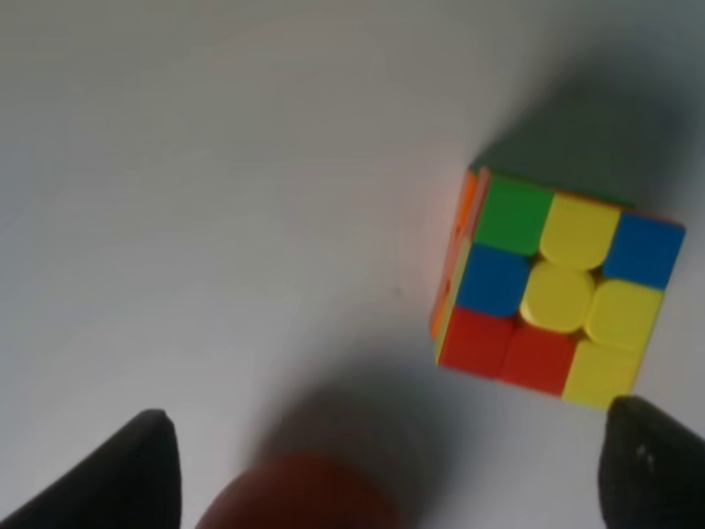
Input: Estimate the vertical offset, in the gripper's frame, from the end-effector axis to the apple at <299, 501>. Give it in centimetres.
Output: 7.1 down
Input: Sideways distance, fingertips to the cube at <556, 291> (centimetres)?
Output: 5.4 right
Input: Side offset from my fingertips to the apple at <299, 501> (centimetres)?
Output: 2.1 left
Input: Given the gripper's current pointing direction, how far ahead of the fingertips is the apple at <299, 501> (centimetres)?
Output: 6.0
